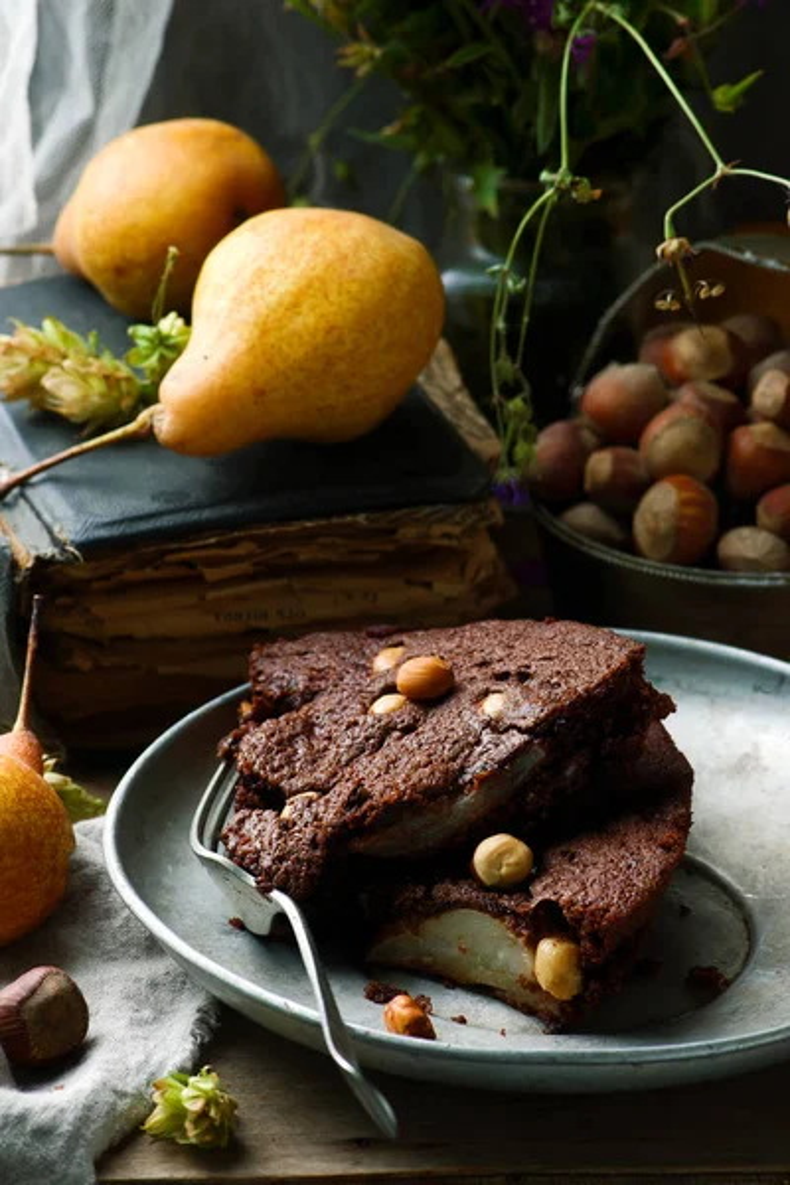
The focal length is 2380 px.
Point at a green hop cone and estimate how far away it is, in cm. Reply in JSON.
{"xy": [93, 392], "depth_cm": 70.7}
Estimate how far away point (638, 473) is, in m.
0.719
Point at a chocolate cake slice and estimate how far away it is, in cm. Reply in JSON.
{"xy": [421, 739], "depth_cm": 57.7}
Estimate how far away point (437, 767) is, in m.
0.567
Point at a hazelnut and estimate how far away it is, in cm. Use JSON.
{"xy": [676, 520], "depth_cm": 69.5}
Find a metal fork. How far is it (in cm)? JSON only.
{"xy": [301, 929], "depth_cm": 55.1}
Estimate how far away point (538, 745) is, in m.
0.568
